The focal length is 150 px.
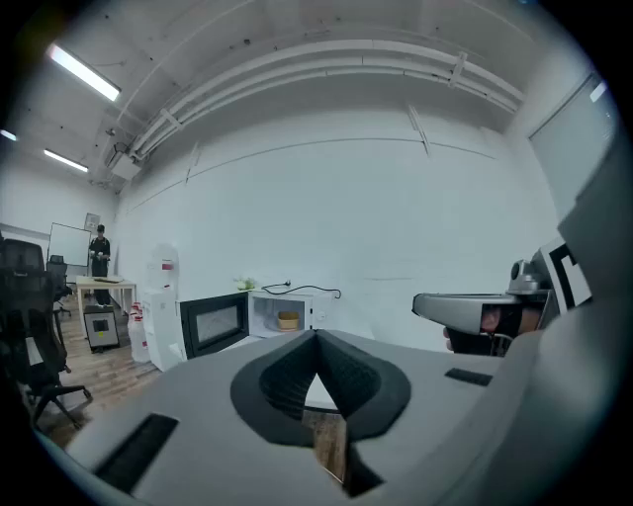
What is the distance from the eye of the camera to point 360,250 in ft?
3.14

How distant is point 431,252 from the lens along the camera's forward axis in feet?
2.83

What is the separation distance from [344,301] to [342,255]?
30.6 cm

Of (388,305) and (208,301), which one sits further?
(388,305)

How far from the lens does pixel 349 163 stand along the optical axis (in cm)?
103.5

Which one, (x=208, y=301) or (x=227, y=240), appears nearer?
(x=208, y=301)

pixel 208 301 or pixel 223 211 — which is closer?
pixel 208 301

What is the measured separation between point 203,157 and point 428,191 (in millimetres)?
2402

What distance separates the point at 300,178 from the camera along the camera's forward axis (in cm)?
109.8

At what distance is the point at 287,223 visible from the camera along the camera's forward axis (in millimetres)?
1075

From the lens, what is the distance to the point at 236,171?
4.076 ft

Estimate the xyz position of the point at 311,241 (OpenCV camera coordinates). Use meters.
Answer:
(-0.041, -0.079, 1.026)

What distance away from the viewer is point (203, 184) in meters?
1.33

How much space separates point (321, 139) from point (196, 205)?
143.6 cm

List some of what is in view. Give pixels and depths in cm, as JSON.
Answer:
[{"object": "microwave", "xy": [282, 315], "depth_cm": 85.7}]

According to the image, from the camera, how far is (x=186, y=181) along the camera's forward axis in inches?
55.83

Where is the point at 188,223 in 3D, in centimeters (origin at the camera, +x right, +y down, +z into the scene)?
(-139.5, -31.8, 131.1)

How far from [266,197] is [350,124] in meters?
1.01
